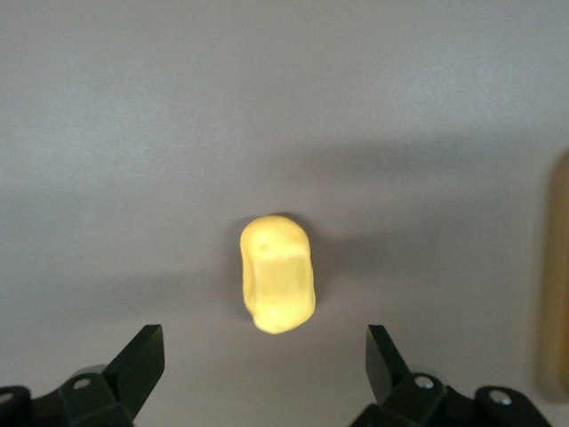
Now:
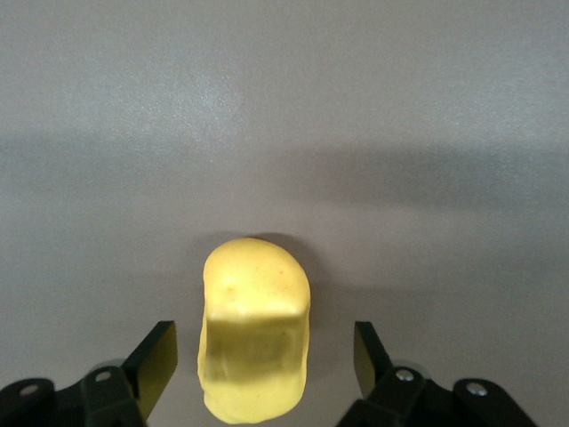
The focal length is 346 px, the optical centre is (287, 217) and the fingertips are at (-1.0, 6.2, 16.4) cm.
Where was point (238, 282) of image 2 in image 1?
[267, 243]
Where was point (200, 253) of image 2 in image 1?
[232, 234]
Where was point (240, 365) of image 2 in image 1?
[276, 293]
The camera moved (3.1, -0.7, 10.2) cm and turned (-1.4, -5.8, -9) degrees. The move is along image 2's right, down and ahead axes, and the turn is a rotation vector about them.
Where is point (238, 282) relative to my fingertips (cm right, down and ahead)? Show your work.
Match in image 1: (267, 243)
Lens distortion: small
With the camera's turn undone = (267, 243) rotated by (1.4, 5.8, 9) degrees = (299, 234)
Shift in x = 299 - 238 = 61 px
Pixels from centre = 299 - 287 = 12 px
Depth = (focal length · move right - pixels from centre · move ahead) / shift = (346 · 3.1 - 12 · 10.2) / 61 = (1072.6 - 122.4) / 61 = 950.2 / 61 = 15.6 cm
Right of the camera = (x - centre x) · depth / focal length = (238 - 287) · 15.6 / 346 = -2.2 cm
Down from the camera = (y - centre y) · depth / focal length = (282 - 217) · 15.6 / 346 = 2.9 cm
From the fingertips = (right, down, depth) - fingertips = (-2.2, 2.9, 15.6) - (-1.0, 6.2, 16.4) = (-1.2, -3.3, -0.8) cm
If I closed now, would that point be between the fingertips? no
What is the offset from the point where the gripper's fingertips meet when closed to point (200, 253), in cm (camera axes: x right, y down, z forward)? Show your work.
Match in image 1: (232, 234)
Lens distortion: small
With the camera's turn undone = (232, 234) rotated by (1.4, 5.8, 9) degrees = (266, 219)
Shift in x = 266 - 200 = 66 px
Pixels from centre = 266 - 287 = -21 px
Depth = (focal length · move right - pixels from centre · move ahead) / shift = (346 · 3.1 - (-21) · 10.2) / 66 = (1072.6 - (-214.2)) / 66 = 1286.8 / 66 = 19.5 cm
Right of the camera = (x - centre x) · depth / focal length = (200 - 287) · 19.5 / 346 = -4.9 cm
Down from the camera = (y - centre y) · depth / focal length = (253 - 217) · 19.5 / 346 = 2.0 cm
From the fingertips = (right, down, depth) - fingertips = (-4.9, 2.0, 19.5) - (-1.0, 6.2, 16.4) = (-3.9, -4.2, 3.1) cm
If I closed now, would that point be between the fingertips? no
